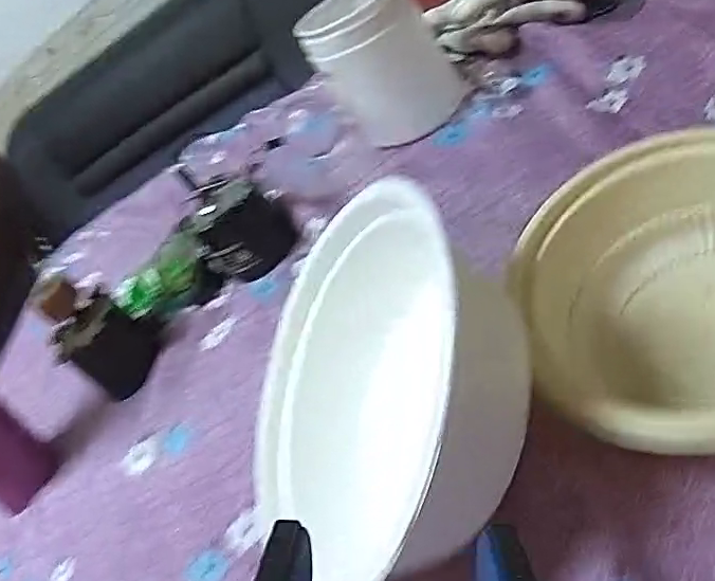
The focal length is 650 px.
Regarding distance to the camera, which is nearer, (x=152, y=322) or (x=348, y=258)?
(x=348, y=258)

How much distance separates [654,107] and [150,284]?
36.5 cm

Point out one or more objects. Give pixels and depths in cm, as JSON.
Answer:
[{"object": "white foam bowl", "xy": [388, 380], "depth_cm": 27.0}, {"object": "cream plastic bowl", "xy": [706, 295], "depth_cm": 24.3}]

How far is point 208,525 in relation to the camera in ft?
1.002

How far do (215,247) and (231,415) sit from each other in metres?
0.131

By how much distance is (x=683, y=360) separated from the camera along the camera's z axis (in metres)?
0.230

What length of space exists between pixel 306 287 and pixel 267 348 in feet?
0.353

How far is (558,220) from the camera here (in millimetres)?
258

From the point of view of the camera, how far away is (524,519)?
0.219m

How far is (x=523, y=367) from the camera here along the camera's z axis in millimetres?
199

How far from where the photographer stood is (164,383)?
0.416 meters

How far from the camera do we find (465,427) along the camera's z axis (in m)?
0.176

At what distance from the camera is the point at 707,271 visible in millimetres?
250

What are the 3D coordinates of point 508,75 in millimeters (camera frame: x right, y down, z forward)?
(106, -156, 442)

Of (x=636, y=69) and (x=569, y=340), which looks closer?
(x=569, y=340)

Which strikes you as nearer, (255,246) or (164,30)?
(255,246)

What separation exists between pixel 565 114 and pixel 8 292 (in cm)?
162.7

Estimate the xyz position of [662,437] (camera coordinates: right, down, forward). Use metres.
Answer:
(0.088, 0.041, 0.169)
